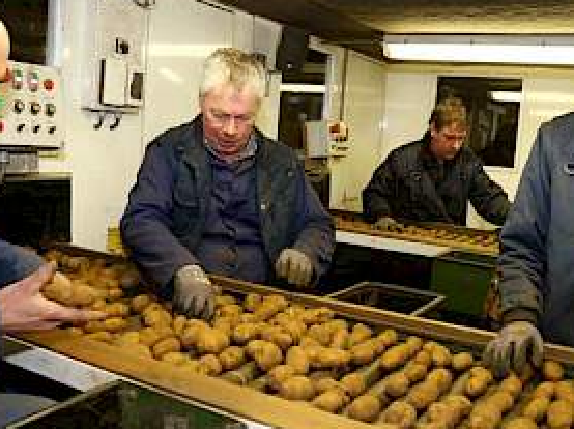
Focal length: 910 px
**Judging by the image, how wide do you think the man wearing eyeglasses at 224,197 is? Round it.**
0.5 meters.

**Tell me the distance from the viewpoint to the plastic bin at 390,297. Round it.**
2.8 meters.

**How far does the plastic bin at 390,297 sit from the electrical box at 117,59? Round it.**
1.2 meters.

